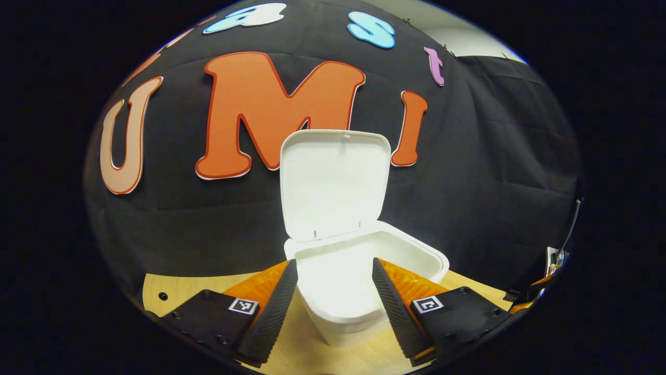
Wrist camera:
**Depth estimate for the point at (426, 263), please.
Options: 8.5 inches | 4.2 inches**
8.5 inches

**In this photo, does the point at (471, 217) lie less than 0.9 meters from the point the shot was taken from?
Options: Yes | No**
Yes

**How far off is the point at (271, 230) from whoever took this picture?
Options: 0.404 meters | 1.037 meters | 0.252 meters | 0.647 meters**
0.404 meters

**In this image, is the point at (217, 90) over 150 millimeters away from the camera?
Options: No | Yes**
Yes

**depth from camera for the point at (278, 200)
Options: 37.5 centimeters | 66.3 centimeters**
37.5 centimeters

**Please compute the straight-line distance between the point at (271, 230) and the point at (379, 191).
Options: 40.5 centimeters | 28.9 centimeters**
28.9 centimeters

